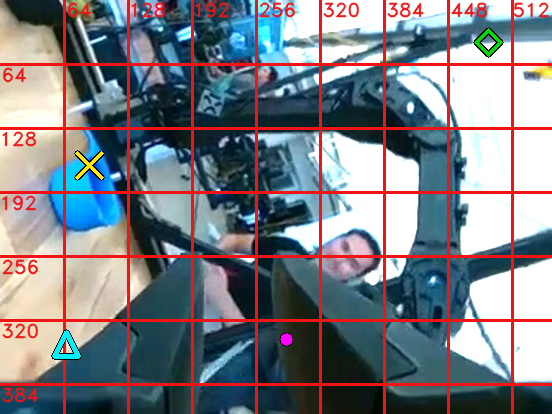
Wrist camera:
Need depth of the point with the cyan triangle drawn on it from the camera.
about 43cm
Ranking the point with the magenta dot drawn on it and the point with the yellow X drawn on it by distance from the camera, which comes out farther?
the point with the yellow X drawn on it
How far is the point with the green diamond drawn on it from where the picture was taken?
about 297cm
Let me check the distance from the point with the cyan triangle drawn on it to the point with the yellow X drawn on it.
about 19cm
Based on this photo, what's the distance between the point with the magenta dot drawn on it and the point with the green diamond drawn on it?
about 321cm
